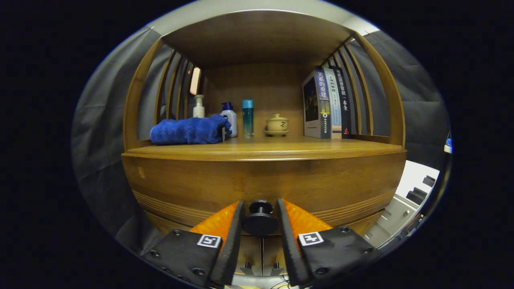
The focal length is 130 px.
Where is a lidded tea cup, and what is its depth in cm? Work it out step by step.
Location: (277, 123)
Edge pixels: (266, 124), (287, 124)
Size in pixels = 287 - 266 = 21 px
Physical size ≈ 7.4 cm
Distance = focal length * physical size / size in pixels = 130 * 7.4 / 21 = 45.8 cm
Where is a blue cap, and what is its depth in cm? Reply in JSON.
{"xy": [227, 106], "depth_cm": 45.0}
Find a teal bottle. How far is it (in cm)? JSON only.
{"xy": [247, 117], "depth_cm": 44.2}
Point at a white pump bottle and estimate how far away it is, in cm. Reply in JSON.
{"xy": [198, 106], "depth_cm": 43.7}
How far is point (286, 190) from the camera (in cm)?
14.7
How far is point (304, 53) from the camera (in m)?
0.378
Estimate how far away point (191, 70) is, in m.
0.416
